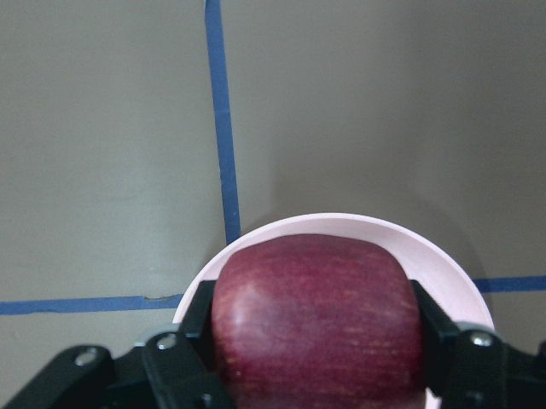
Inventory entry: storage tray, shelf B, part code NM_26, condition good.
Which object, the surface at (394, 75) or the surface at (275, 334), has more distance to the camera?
the surface at (394, 75)
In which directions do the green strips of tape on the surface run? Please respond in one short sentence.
The strips of tape are blue rather than green, with one running roughly vertically and the other roughly horizontally in the image.
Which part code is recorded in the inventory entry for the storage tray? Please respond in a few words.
NM_26
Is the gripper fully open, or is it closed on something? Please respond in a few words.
Closed on an object
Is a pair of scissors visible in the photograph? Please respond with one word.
No
